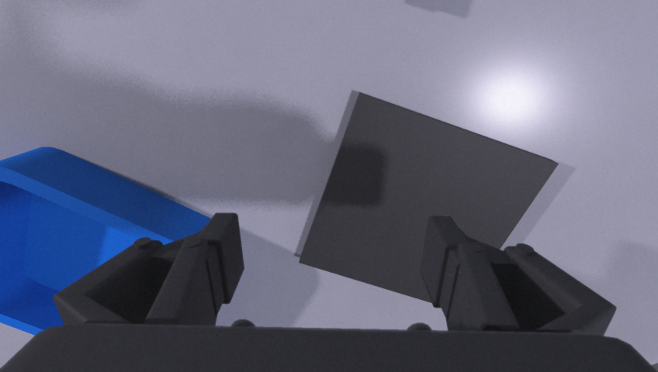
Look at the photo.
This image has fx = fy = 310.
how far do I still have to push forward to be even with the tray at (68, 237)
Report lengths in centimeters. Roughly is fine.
6 cm
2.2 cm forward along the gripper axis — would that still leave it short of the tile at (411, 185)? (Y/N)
Y
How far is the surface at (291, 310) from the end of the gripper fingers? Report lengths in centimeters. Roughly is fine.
11 cm
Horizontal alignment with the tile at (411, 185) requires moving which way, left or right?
Right
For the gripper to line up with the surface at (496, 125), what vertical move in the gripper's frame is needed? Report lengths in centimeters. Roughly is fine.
3 cm up
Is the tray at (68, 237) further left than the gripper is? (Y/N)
Y
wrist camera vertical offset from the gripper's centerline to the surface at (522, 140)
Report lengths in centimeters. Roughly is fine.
3 cm up
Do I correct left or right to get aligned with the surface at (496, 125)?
Right
